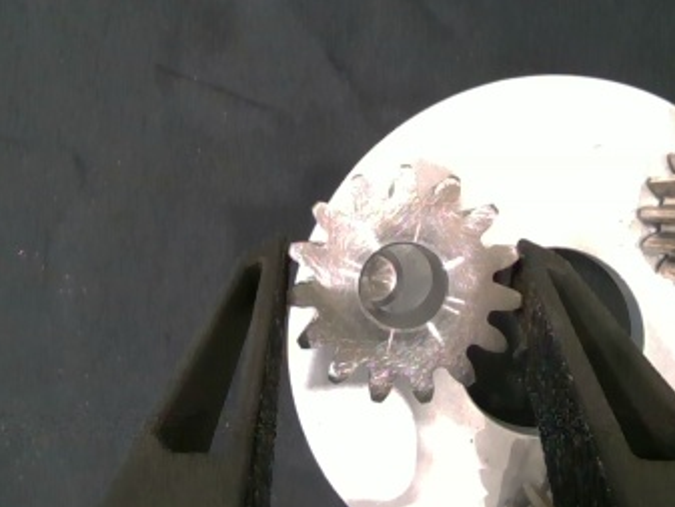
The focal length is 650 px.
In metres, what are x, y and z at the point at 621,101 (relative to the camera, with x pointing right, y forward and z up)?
(0.073, 0.166, 0.039)

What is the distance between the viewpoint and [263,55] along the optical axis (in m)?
0.170

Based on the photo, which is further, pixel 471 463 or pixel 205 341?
pixel 471 463

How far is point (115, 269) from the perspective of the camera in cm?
17.1

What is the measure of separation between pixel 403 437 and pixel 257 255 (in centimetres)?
8.1

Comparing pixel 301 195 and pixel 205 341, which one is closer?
pixel 205 341

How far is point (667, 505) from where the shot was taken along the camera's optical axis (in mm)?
70

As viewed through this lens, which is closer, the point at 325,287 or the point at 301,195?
the point at 325,287

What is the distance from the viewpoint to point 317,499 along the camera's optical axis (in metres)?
0.177

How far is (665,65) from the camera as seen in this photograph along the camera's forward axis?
17.4cm

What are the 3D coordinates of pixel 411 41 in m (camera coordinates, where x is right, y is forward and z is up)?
(0.019, 0.171, 0.055)

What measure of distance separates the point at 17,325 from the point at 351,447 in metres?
0.094

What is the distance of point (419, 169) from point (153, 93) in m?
0.087

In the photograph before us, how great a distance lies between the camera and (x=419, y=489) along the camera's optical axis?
17.1cm

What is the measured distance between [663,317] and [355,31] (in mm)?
111

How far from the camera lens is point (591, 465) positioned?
0.264ft

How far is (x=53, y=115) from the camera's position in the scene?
0.168 m
